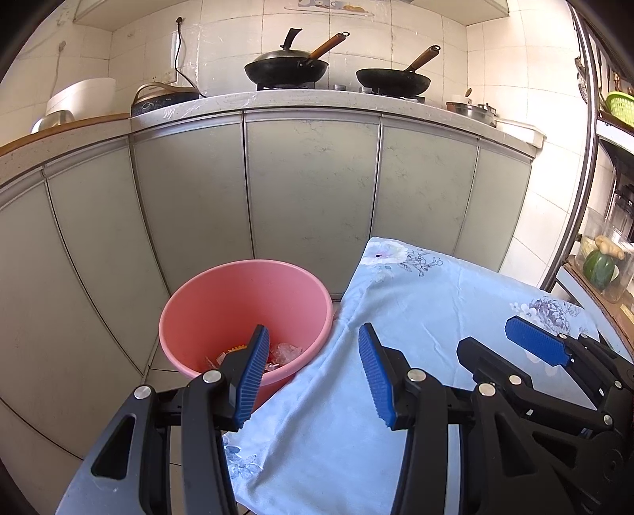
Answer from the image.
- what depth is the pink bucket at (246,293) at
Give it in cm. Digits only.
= 40.0
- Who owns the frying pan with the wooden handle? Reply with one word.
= Unknown
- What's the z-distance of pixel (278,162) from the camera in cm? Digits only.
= 66.4
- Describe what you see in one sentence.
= I see a kitchen with dark pans on a pale counter, grey-green cabinet doors, a pink bin on the floor, a blue floral cloth, and black grippers with blue tips in the foreground.
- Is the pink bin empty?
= No, there's some trash inside.
